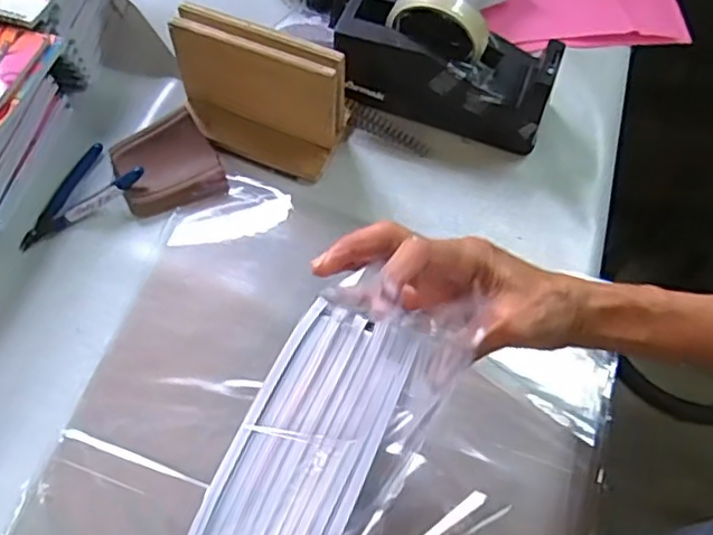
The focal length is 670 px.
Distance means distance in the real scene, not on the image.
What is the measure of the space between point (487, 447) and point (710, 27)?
40.21 inches

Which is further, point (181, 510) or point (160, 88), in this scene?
point (160, 88)

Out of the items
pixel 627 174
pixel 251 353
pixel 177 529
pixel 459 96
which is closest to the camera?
pixel 177 529

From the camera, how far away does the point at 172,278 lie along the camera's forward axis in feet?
1.914

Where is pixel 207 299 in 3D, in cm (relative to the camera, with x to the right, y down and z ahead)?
(-13.1, 2.7, 57.7)

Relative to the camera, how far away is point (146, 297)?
1.881ft

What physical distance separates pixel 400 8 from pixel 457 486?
399mm

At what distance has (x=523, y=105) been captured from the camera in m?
0.594

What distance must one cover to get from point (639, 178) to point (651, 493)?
2.132ft

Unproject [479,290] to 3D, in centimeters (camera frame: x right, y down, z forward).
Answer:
(6.7, 1.2, 37.5)

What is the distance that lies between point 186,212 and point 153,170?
0.161 feet

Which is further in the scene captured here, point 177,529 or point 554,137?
point 554,137

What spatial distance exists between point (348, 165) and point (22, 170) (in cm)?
31.0

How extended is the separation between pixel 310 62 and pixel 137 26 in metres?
0.279

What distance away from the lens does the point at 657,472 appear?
1351mm

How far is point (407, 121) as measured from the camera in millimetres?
652

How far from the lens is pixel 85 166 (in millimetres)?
620

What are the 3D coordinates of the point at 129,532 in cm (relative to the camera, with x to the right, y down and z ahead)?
(-16.9, 19.6, 49.7)

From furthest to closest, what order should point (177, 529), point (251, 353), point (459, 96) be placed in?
point (459, 96), point (251, 353), point (177, 529)

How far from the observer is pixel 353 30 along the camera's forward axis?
0.591 m

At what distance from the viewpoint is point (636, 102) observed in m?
1.375

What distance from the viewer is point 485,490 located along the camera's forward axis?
52.1cm

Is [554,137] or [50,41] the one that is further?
[554,137]
